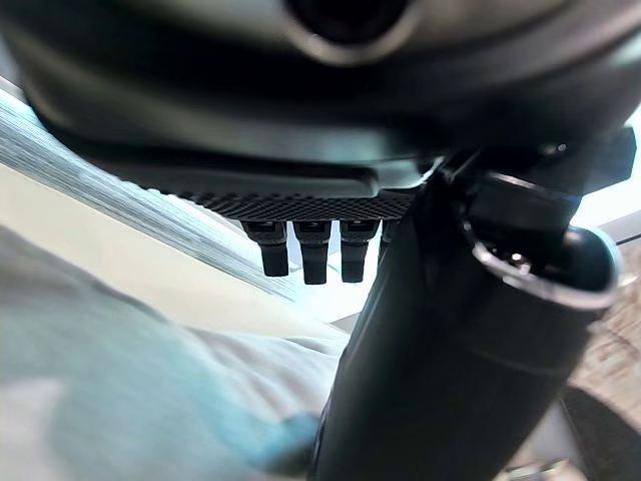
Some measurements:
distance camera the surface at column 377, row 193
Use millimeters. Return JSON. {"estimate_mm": 74}
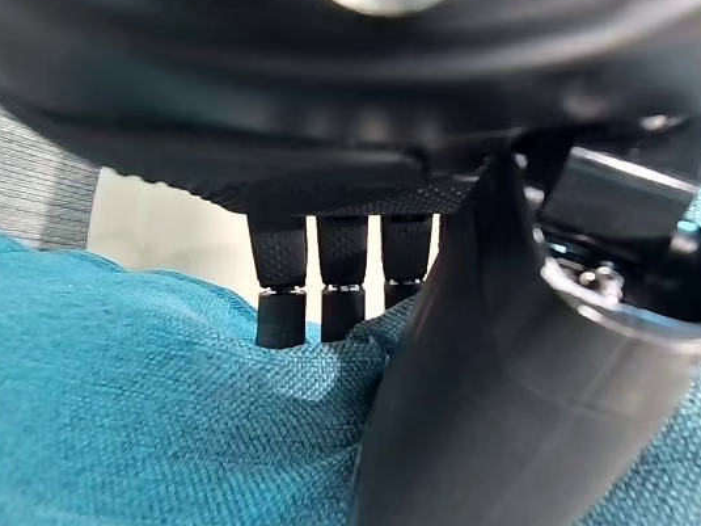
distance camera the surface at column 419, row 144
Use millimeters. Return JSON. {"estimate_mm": 62}
